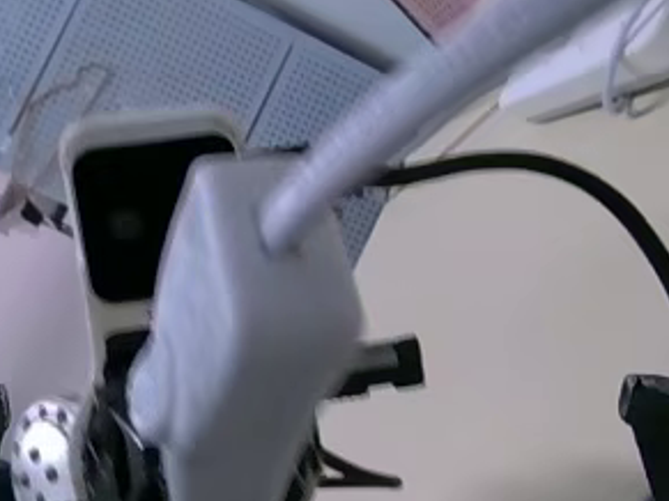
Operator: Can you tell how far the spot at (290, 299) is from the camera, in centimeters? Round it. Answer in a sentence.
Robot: The camera is separated from the spot at (290, 299) by 8 centimeters.
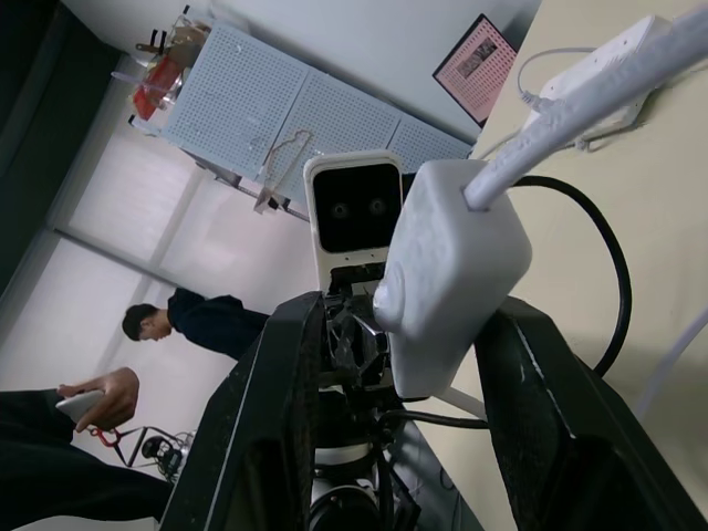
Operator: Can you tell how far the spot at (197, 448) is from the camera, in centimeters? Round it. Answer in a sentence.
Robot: The camera is separated from the spot at (197, 448) by 6 centimeters.
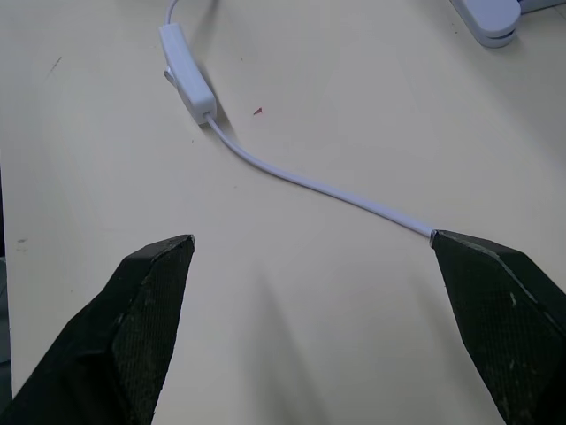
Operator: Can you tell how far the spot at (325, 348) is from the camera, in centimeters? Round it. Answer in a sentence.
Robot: The camera is separated from the spot at (325, 348) by 17 centimeters.
